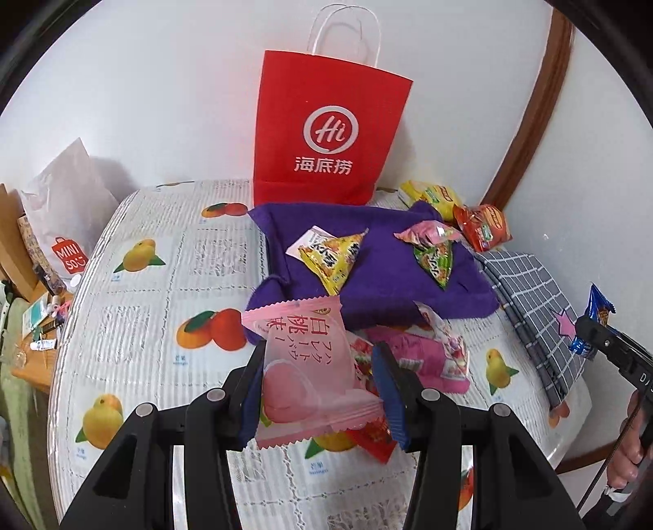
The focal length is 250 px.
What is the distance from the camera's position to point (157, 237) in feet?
1.08

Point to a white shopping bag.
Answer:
(67, 216)

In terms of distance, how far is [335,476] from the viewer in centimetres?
17.8

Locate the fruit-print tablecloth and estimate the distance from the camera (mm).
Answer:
[155, 294], 269 mm

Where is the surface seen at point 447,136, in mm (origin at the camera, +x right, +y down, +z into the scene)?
(310, -363, 485)

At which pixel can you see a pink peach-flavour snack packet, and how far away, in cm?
(310, 367), 10.0 cm

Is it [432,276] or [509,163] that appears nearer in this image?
[432,276]

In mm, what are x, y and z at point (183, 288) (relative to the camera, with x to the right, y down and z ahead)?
(-176, 7, 283)

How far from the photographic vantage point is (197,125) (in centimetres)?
36.9

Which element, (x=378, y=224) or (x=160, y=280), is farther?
(x=378, y=224)

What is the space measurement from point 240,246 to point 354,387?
299 millimetres

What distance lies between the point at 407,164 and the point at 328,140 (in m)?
0.28

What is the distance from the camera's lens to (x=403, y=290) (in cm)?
34.7

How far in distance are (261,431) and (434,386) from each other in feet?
0.58

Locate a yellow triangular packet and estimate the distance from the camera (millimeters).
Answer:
(333, 255), 309 millimeters

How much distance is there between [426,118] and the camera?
445 mm

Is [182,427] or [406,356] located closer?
[182,427]

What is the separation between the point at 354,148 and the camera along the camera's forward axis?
1.206 feet

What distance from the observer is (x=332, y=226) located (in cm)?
40.5

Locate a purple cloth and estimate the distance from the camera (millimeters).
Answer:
(380, 269), 367 millimeters

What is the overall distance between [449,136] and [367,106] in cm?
31.6

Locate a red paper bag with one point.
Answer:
(331, 131)

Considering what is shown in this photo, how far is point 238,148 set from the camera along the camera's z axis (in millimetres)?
433
